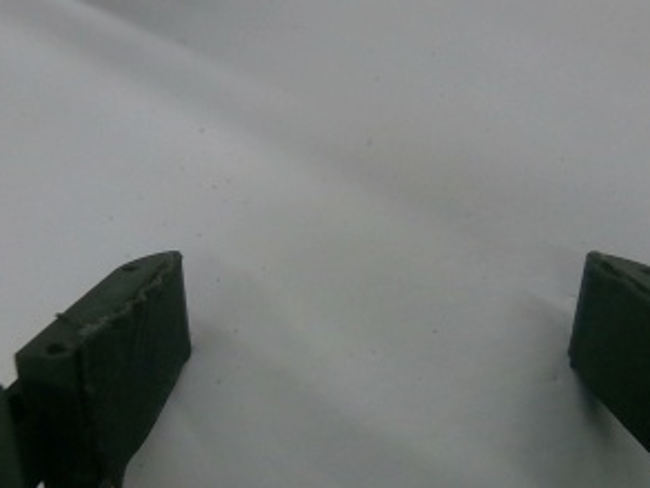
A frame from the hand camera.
- The point at column 47, row 342 is less than 3cm from camera, true? Write 1 for yes and 0 for no.
= 0
- Which sits closer to the camera, the point at column 458, row 61 or the point at column 600, row 375, in this frame?
= point at column 600, row 375
- What distance is there between the point at column 47, row 342 and the point at column 524, row 176 in centimeters? Leave out the unit.
= 11.8
- Guess how far the point at column 633, row 460 is from the lens. Give it in centimeters. Leave out the unit.
= 8.7
- How far is the point at column 524, row 176 from me, looking through this camera in centimeters? Leave out the unit.
= 13.2
- Which is more close to camera, the point at column 464, row 324 or the point at column 347, row 103?
= point at column 464, row 324
